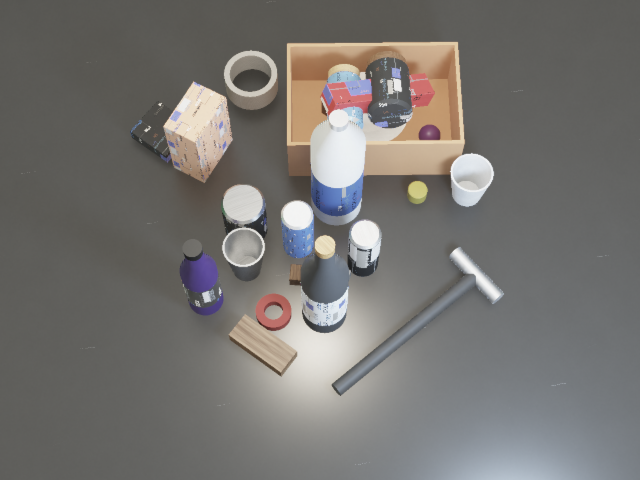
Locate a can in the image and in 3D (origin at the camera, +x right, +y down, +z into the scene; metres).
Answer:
[364, 247], at (0.072, 0.012, 1.877)

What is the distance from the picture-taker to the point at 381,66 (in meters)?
2.002

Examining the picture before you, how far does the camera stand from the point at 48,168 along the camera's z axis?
2078 mm

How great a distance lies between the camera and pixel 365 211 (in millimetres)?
2046

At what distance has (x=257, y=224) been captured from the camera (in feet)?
6.379

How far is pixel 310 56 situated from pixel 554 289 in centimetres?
59.3

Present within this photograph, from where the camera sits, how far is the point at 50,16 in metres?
2.201

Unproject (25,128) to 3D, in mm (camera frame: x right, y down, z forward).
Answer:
(-536, -203, 2109)

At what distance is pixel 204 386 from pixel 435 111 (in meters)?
0.655

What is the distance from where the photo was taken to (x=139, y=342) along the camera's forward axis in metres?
1.954

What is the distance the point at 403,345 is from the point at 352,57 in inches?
20.63

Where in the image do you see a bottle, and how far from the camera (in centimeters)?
(337, 169), 182.9 centimeters

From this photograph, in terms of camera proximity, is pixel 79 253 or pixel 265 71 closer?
pixel 79 253

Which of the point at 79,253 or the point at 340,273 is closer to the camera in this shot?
the point at 340,273

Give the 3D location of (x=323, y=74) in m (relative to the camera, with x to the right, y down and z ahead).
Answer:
(0.006, -0.303, 2.124)

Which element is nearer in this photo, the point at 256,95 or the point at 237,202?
the point at 237,202

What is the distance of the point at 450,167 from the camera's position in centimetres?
204.8

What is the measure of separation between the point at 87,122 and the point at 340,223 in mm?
503

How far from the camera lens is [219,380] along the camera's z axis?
1928mm
